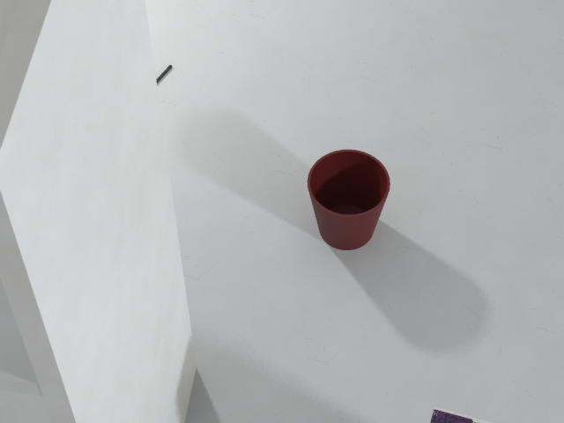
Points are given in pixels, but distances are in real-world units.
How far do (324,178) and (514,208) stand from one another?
9.03 inches

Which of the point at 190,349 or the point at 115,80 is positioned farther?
the point at 190,349

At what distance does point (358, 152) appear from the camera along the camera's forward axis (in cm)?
148.8

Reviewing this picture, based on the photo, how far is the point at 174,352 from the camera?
1286 millimetres

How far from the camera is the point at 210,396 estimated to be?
1.420m

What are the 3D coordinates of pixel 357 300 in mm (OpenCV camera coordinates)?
(84, 99, 1484)

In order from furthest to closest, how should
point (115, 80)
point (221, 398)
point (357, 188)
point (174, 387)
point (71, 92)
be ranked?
point (357, 188), point (221, 398), point (174, 387), point (115, 80), point (71, 92)

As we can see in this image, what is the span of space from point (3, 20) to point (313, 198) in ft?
2.491

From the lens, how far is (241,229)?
1.539 metres

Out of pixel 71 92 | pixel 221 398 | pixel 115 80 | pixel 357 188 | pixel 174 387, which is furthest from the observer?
pixel 357 188

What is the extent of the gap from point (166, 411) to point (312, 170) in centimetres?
34.1

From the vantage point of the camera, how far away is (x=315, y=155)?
1597 millimetres

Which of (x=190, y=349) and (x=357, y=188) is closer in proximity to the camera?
(x=190, y=349)

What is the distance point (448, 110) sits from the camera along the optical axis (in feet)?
5.358

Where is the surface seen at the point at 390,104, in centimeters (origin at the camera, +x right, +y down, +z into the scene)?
(13.4, -13.2, 164.0)

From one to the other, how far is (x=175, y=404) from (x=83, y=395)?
41.5 centimetres

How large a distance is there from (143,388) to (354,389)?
13.54 inches

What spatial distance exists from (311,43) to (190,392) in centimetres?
51.0

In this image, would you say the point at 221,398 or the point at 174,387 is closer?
the point at 174,387

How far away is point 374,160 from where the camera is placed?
1482 mm

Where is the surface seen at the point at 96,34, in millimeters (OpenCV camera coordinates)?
(-117, -111, 837)

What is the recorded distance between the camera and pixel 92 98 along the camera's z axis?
0.848 meters

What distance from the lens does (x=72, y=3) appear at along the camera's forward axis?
2.537ft
